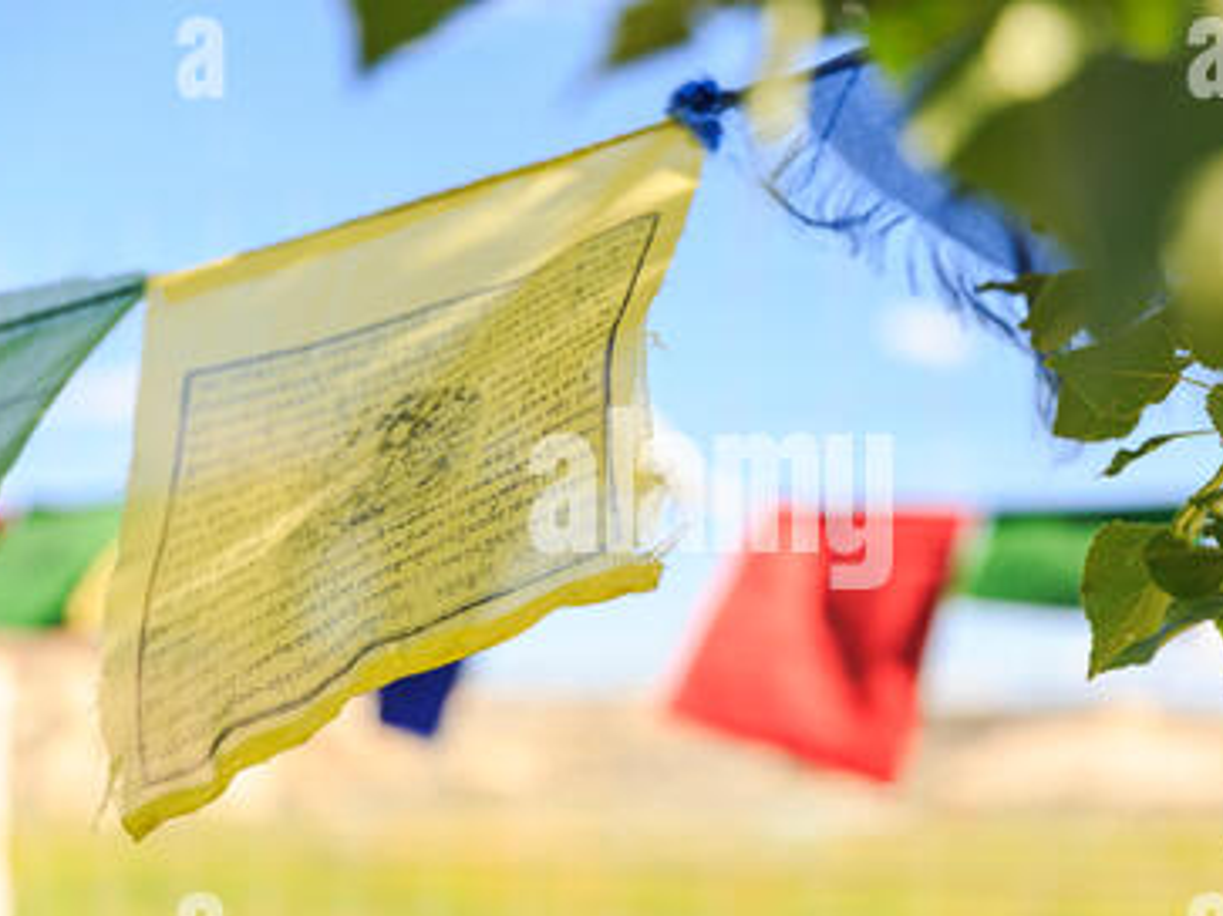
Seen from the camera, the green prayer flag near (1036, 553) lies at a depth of 1842 mm.
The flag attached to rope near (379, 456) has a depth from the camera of 906 mm.
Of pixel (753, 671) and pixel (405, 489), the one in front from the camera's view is pixel (405, 489).
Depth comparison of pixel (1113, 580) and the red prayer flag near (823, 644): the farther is the red prayer flag near (823, 644).
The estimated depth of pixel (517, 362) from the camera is 883 mm.
